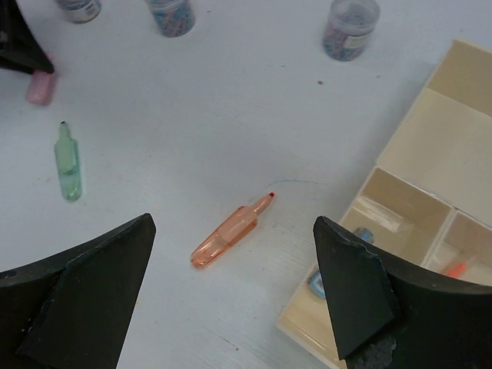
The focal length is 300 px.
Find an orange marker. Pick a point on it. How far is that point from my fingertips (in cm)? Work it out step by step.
Where the fingertips would meet: at (233, 222), depth ≈ 14.9 cm
Orange marker: at (243, 219), depth ≈ 33.1 cm
Forward = object depth − fingertip depth = 33.1 − 14.9 = 18.2 cm
Right of the fingertips ≈ 0.3 cm
Down from the fingertips ≈ 1.7 cm
Distance = √(forward² + right² + down²) = √(18.2² + 0.3² + 1.7²) = 18.3 cm
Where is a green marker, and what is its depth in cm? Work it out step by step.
Location: (65, 146)
Opposite edges: (56, 162), (78, 160)
Span in the image = √((78 − 56)² + (162 − 160)²) = 22 px
Real span ≈ 2.7 cm
Depth = focal length × real span / span in the image = 300 × 2.7 / 22 = 36.8 cm
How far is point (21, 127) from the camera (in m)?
0.419
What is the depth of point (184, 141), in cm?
38.4
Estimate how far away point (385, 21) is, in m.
0.409
